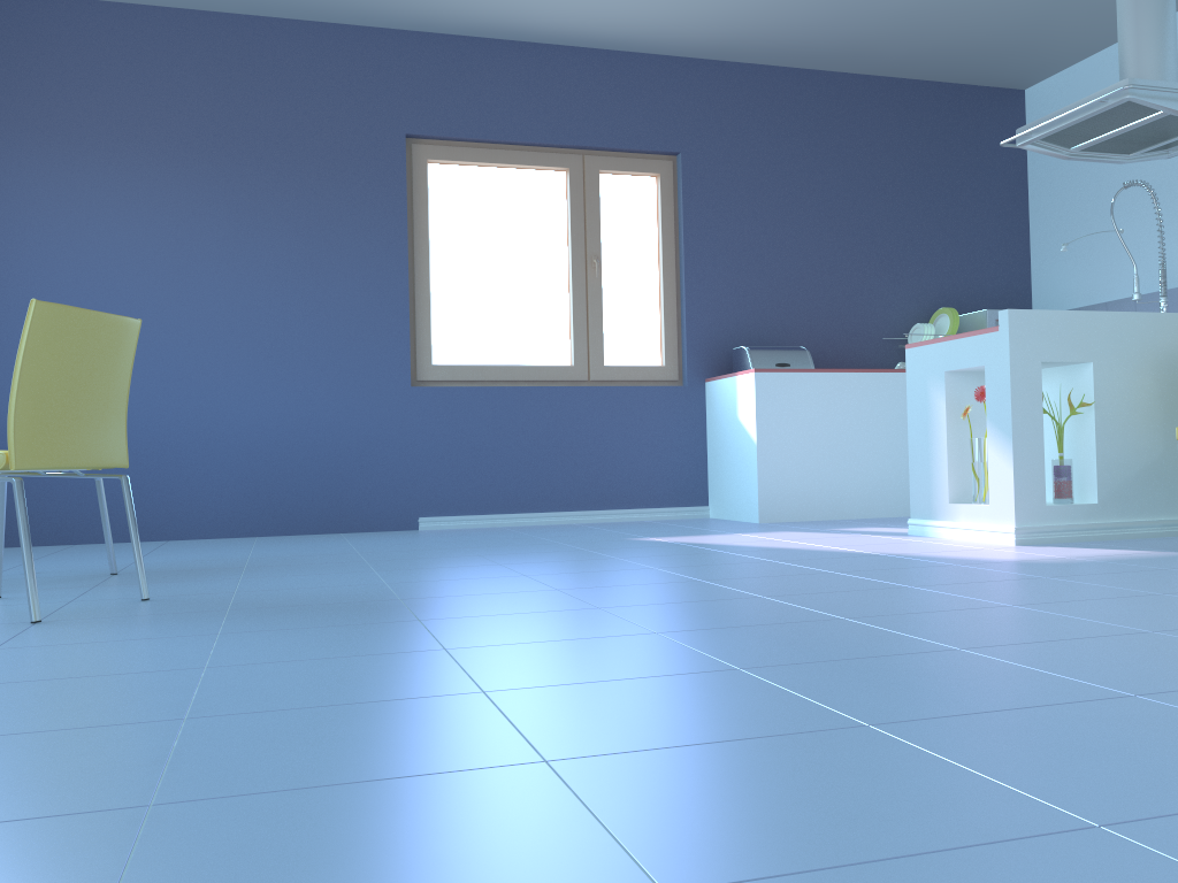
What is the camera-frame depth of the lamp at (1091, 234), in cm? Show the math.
Edge pixels: (1060, 249), (1115, 229)
Real size parallel to the image plane ≈ 31.4 cm
Size in pixels = √((1115 - 1060)² + (249 - 229)²) = 59 px
Focal length ≈ 1020 px
Distance from the camera = focal length · real size / size in pixels = 1020 · 31.4 / 59 = 542.8 cm
